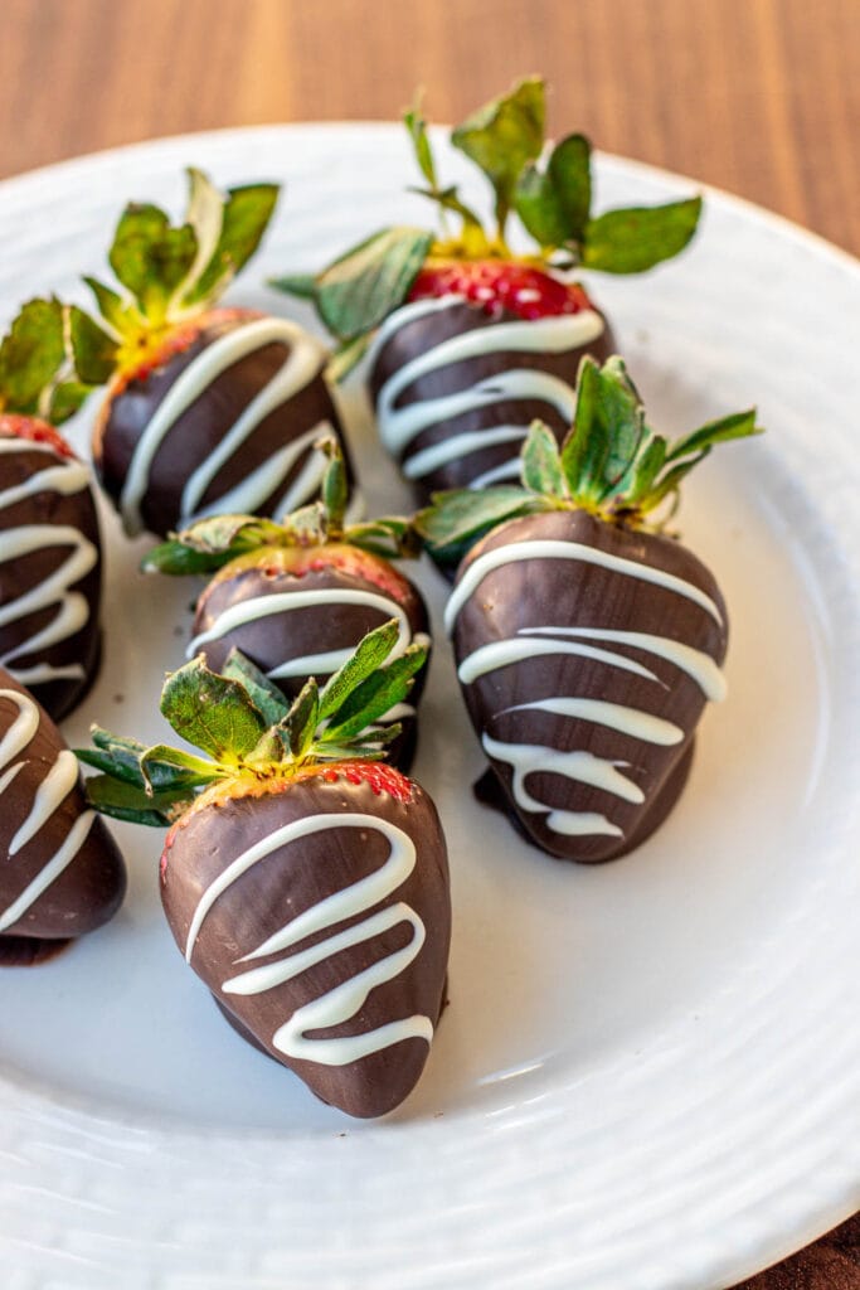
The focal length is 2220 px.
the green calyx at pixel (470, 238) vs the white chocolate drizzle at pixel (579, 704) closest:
the white chocolate drizzle
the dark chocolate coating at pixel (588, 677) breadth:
1.2 in
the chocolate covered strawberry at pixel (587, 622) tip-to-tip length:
2.3 in
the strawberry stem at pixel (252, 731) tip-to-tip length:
1.6 in
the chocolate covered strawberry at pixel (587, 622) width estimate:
1.3 in
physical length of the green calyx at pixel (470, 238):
2.3 in
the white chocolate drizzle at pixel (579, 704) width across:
1.2 in
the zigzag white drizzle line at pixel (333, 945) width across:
1.1 in
